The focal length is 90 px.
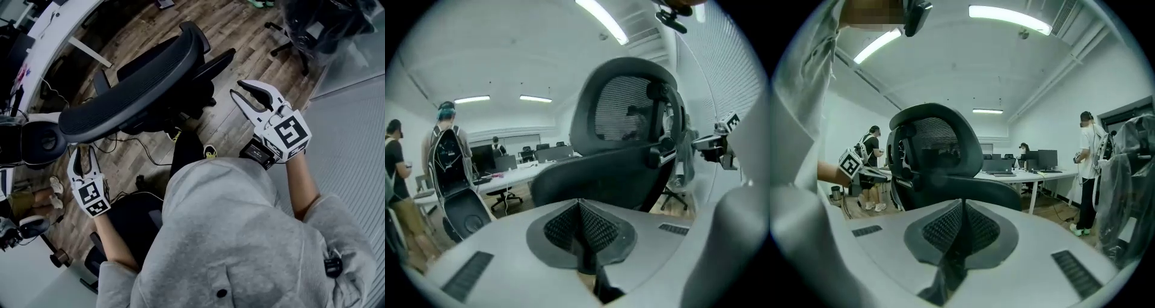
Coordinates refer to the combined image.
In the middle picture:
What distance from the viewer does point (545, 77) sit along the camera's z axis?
2487mm

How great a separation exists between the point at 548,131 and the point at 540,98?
1903 mm

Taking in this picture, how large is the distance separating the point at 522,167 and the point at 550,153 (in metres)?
0.593

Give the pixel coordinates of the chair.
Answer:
(625, 132)

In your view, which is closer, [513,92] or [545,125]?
[513,92]

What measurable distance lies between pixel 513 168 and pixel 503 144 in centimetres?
324.5

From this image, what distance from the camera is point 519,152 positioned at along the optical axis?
3.770 m

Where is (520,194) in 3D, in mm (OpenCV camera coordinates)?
(-1433, 996, 2006)

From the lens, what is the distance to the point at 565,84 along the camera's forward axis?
3.028m

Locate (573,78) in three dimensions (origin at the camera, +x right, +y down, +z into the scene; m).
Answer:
(-0.116, -2.782, 2.721)

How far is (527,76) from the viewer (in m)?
2.192

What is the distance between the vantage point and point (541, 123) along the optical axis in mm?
4309

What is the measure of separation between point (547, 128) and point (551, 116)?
803 millimetres

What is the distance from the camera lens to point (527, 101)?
3.639 meters

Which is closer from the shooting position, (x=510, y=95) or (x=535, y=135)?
(x=510, y=95)

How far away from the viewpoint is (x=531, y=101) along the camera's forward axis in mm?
3767

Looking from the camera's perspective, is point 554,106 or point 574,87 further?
point 554,106

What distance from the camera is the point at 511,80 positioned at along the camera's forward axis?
2126mm
